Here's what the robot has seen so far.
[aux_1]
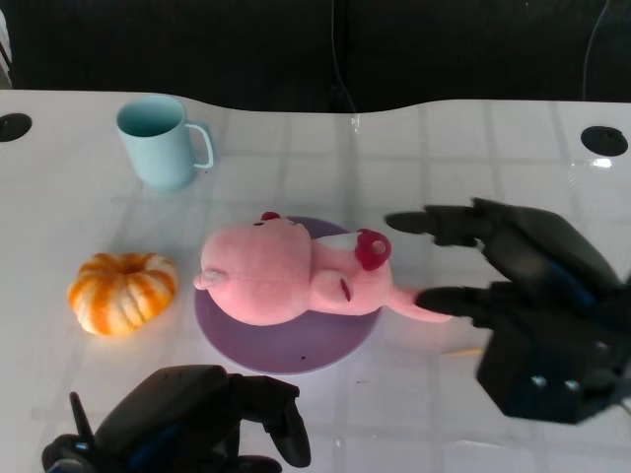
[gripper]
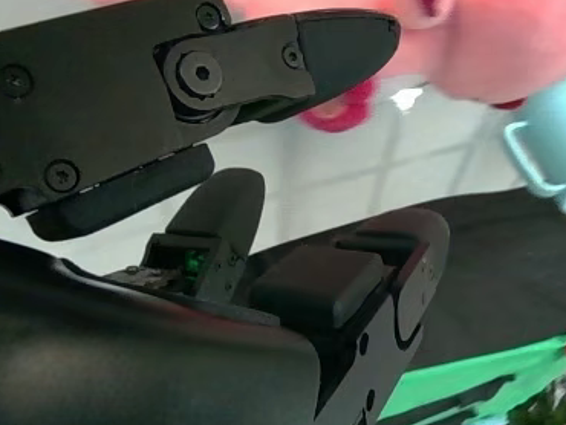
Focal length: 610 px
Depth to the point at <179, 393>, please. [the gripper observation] Around 3 inches.
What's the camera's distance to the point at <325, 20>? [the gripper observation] 4 inches.
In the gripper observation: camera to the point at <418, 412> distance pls Depth: 45 inches.
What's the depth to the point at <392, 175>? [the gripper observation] It's about 22 inches away.
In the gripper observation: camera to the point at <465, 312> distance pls 38 inches from the camera.
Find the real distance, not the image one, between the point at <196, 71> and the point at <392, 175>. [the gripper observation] Looks like 18 inches.
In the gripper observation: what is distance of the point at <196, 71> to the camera 4 inches from the camera.
